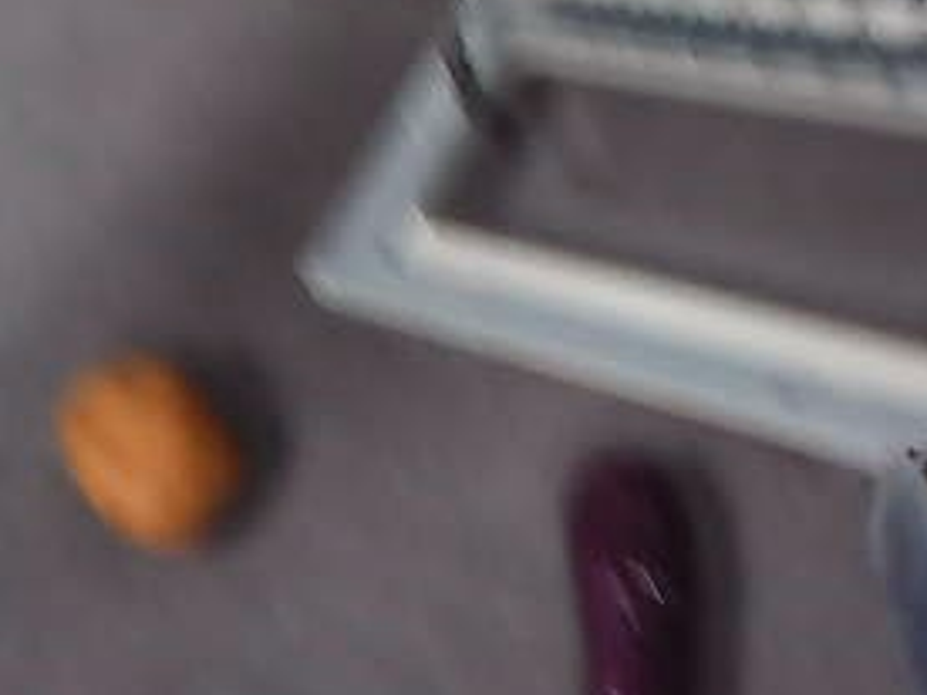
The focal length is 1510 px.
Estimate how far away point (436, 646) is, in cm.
56.0
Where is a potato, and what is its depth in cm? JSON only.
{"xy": [150, 450], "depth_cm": 59.5}
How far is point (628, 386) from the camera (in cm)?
58.1
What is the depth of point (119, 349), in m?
0.70
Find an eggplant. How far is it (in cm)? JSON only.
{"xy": [628, 534], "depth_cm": 51.2}
